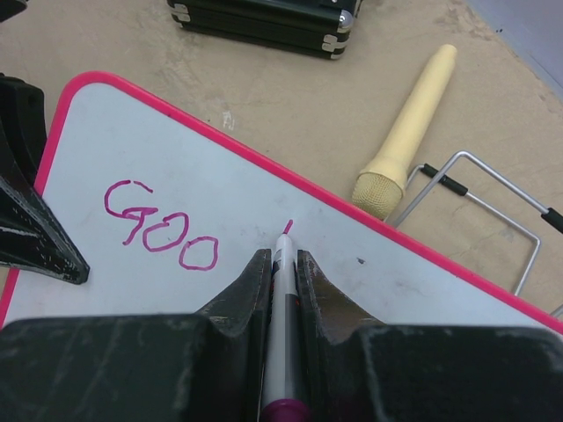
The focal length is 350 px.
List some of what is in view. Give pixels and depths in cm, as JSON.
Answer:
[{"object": "beige microphone-shaped stick", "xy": [410, 131], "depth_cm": 35.6}]

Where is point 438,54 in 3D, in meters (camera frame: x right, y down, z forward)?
(0.176, -0.190, 0.401)

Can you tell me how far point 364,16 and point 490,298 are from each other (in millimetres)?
392

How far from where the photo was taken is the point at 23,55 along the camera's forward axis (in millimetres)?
390

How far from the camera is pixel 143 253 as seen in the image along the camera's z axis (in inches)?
7.90

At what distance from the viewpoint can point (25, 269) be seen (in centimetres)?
20.0

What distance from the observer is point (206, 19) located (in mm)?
391

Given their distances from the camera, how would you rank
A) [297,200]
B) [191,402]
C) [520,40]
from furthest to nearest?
[520,40]
[297,200]
[191,402]

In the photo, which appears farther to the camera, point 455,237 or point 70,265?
point 455,237

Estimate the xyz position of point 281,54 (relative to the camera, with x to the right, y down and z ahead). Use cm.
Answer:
(-0.9, -19.5, 41.3)

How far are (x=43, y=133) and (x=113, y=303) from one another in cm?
11.5

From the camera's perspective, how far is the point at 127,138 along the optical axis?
0.18 metres

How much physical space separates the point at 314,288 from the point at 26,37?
48.7 centimetres

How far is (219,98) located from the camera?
1.285ft

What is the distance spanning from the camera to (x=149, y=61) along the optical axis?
1.310ft

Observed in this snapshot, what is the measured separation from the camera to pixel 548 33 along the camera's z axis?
0.42 meters

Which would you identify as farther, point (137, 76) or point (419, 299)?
point (137, 76)

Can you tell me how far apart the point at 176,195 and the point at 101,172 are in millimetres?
45
